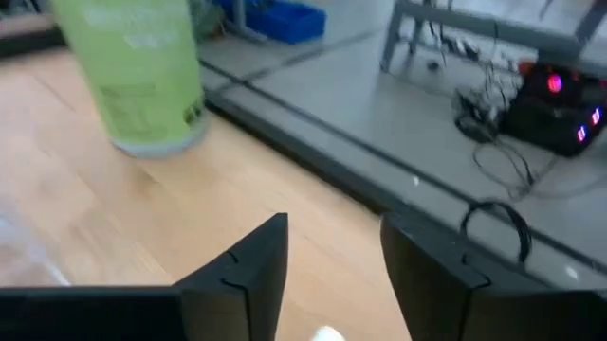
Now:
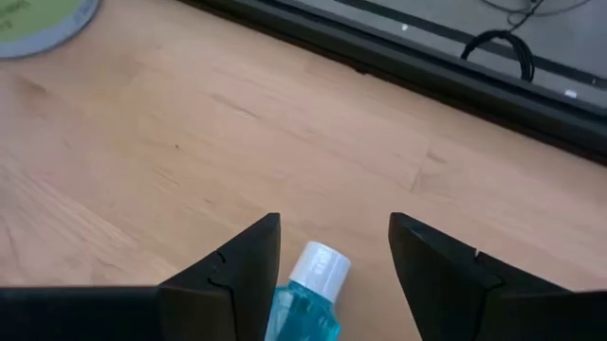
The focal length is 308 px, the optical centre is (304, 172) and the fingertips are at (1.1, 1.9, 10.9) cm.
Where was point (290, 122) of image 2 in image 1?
[319, 238]
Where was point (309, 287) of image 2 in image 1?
out of view
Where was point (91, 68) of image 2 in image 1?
[189, 172]
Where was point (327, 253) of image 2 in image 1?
[333, 335]
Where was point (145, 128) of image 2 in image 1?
[215, 220]
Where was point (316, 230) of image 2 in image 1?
[326, 322]
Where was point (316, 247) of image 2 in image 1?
[324, 332]
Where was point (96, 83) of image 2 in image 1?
[190, 183]
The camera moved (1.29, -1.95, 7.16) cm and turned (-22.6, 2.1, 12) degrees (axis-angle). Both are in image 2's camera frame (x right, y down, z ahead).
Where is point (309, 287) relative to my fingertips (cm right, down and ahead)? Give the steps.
Same point in image 1: out of view, so can't triangulate
Depth by eye ≈ 13.0 cm
Right of the camera = (x - centre x) * depth / focal length = (309 - 304) * 13.0 / 308 = 0.2 cm
Down from the camera = (y - centre y) * depth / focal length = (287 - 172) * 13.0 / 308 = 4.9 cm
Offset = (right, down, depth) - fingertips = (0.2, 4.9, 13.0) - (1.1, 1.9, 10.9) = (-0.9, 3.0, 2.1) cm
Between the fingers? no
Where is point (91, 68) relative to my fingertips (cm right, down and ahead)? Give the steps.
Same point in image 1: (189, 172)
Lens distortion: small
Corrected for the turn = (189, 172) rotated by (22.6, -2.1, -12) degrees = (157, 72)
Parallax in x = 157 - 91 = 66 px
Pixels from centre = 157 - 304 = -147 px
Depth = (focal length * move right - pixels from centre * move ahead) / parallax = (308 * 1.29 - (-147) * 7.16) / 66 = (397.32 - (-1052.52)) / 66 = 1449.84 / 66 = 22.0 cm
Right of the camera ≈ -15.4 cm
Down from the camera ≈ -7.5 cm
Offset = (right, down, depth) - fingertips = (-15.4, -7.5, 22.0) - (1.1, 1.9, 10.9) = (-16.5, -9.4, 11.1) cm
Between the fingers? no
